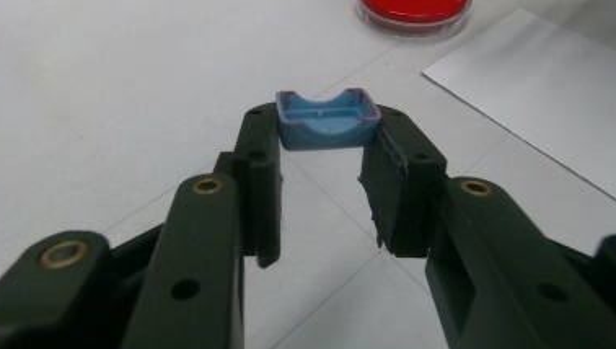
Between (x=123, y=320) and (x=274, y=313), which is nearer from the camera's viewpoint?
(x=123, y=320)

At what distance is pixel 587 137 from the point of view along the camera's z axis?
189mm

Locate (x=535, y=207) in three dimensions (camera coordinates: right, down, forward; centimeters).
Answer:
(10.6, 1.6, 16.8)

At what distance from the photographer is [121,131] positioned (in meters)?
0.199

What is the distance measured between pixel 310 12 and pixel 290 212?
0.166 meters

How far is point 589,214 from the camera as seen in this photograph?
165 mm

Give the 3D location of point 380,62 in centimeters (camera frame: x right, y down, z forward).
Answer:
(4.7, -7.2, 22.7)

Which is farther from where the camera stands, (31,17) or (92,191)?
(31,17)

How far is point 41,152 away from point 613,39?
35.7cm

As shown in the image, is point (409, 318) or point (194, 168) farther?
point (194, 168)

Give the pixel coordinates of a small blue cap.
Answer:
(325, 119)

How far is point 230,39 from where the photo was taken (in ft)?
0.800

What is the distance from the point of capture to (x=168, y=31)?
0.251 metres

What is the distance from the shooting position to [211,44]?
0.241 meters

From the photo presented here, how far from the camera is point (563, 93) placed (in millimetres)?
207

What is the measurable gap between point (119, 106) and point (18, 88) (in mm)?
76

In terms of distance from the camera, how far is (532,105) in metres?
0.203

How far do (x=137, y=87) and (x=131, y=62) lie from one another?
0.027 m
